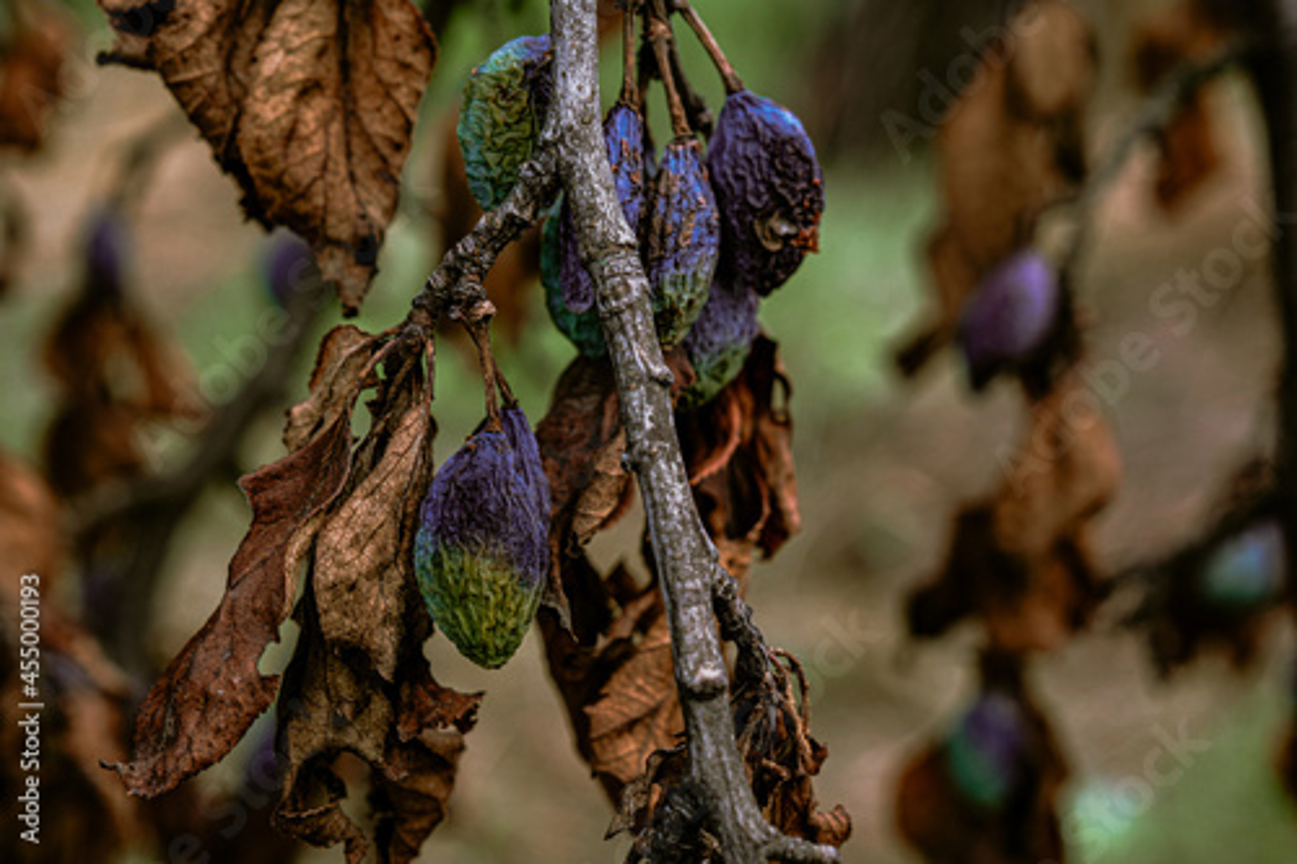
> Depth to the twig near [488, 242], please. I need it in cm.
24.4
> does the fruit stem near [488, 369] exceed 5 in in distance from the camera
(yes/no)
yes
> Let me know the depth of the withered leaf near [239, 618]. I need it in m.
0.255
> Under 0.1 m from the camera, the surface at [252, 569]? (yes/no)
no
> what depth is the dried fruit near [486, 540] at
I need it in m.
0.248
